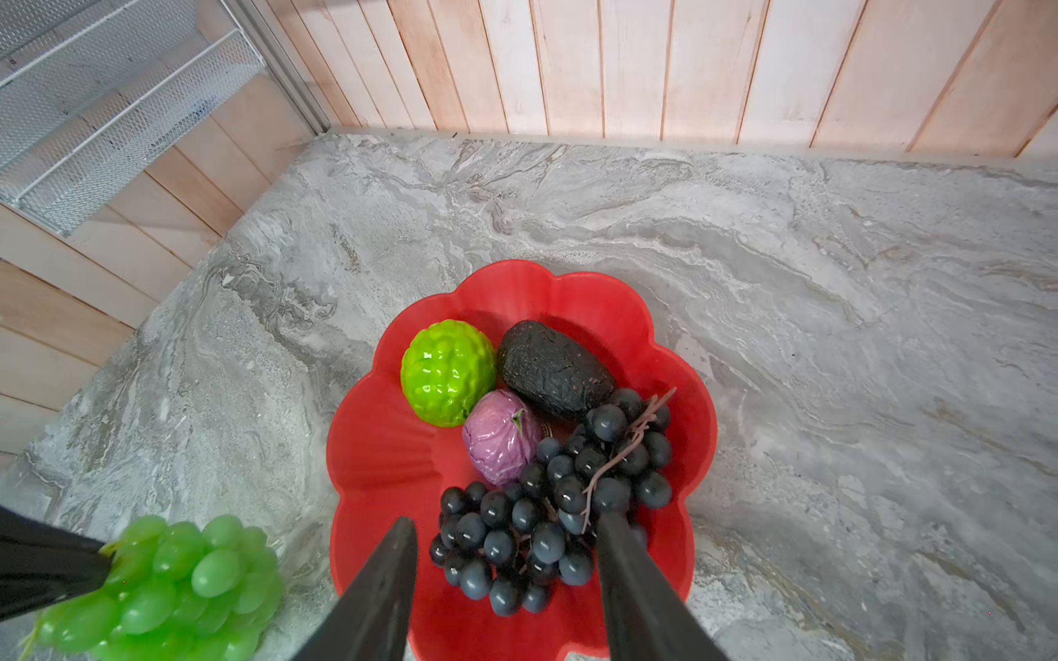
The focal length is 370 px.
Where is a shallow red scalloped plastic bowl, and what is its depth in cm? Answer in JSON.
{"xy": [394, 460], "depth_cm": 28.5}
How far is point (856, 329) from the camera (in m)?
0.25
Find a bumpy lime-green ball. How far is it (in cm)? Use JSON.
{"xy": [449, 356], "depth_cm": 24.8}
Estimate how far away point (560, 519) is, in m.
0.20
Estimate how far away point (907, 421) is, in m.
0.22
